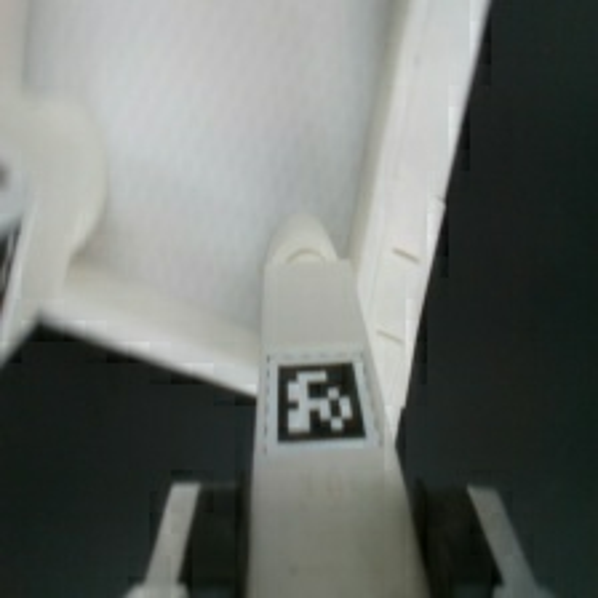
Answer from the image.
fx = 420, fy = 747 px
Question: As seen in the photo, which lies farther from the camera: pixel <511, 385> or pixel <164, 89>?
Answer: Pixel <511, 385>.

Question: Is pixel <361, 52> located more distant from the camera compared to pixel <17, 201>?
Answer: Yes.

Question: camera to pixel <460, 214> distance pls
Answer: 7.7 inches.

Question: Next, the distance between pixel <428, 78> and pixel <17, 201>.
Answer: 5.3 inches.

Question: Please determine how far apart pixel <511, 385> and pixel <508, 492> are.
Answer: 1.4 inches.

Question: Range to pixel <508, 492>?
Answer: 8.8 inches.

